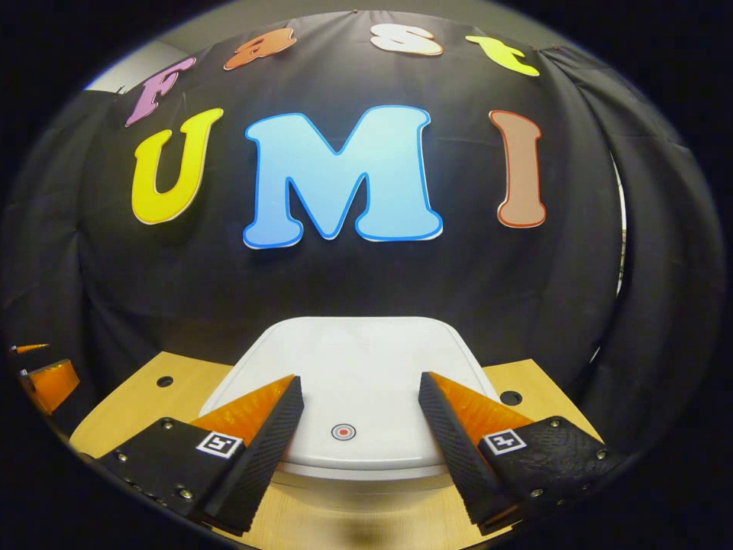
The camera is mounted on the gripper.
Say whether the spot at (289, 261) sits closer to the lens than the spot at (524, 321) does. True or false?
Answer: True
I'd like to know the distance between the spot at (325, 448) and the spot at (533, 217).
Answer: 54 centimeters
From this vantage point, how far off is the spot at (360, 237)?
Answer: 40 centimeters
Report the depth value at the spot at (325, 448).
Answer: 10 centimeters
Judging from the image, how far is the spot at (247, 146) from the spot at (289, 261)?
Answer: 27 centimeters
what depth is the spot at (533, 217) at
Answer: 41 centimeters
